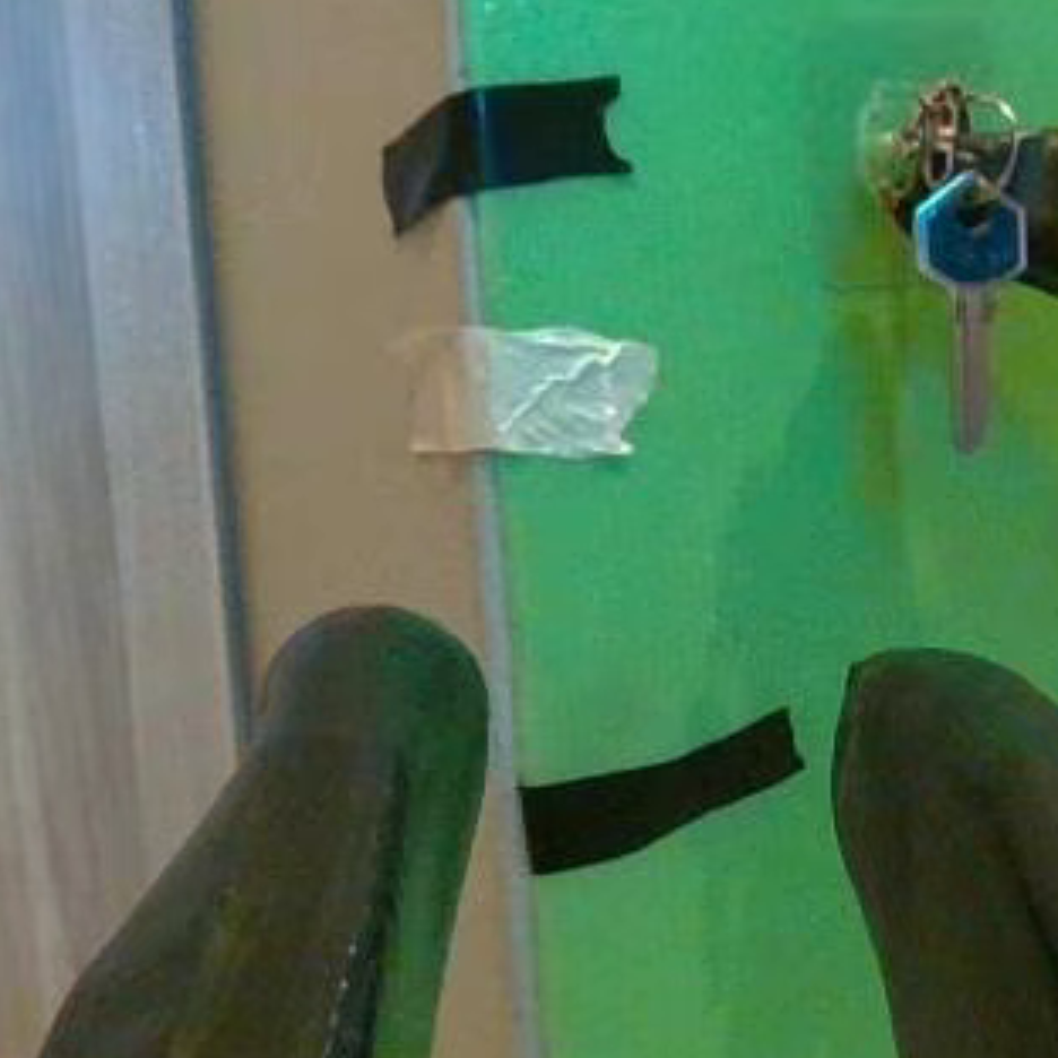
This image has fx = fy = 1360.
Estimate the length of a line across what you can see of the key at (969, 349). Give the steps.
Physical size ≈ 5.1 cm
Endpoints: (969, 171), (969, 452)
Size in the image = 452 - 171 = 281 px
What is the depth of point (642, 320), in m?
0.221
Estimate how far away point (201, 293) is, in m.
0.344
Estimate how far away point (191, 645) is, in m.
0.355
